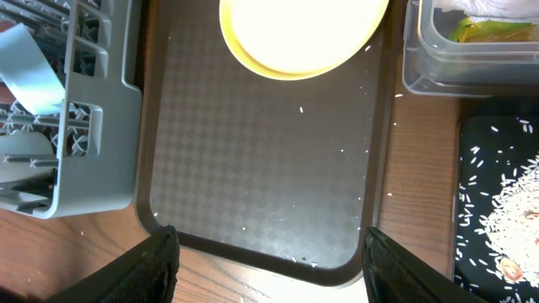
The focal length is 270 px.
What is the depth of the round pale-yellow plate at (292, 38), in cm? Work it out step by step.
True span: about 15.7 cm
Edges: (225, 39), (367, 39)
Span in the image = 367 - 225 = 142 px
Depth = focal length * true span / span in the image = 270 * 15.7 / 142 = 29.9 cm
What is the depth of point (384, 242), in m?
0.084
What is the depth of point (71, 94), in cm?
29.8
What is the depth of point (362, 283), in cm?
27.4
